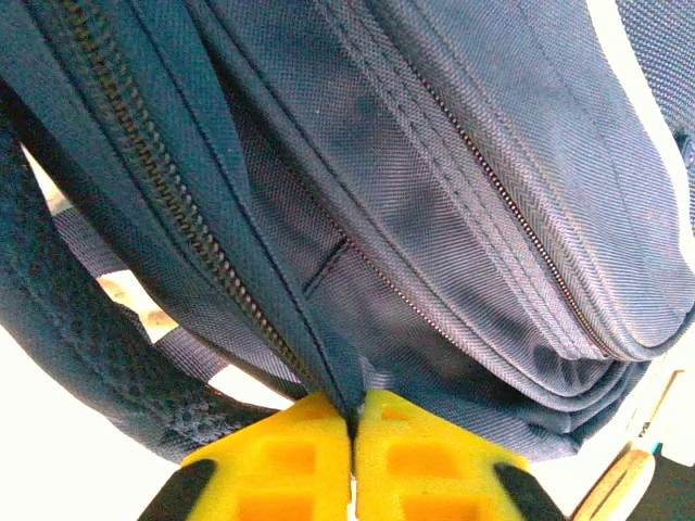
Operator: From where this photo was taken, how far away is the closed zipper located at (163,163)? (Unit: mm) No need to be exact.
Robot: 73 millimeters
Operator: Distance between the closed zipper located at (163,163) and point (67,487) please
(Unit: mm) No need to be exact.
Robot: 152 millimeters
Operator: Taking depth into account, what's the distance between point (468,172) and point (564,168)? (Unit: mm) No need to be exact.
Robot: 24 millimeters
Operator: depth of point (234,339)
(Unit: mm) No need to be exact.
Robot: 103 millimeters
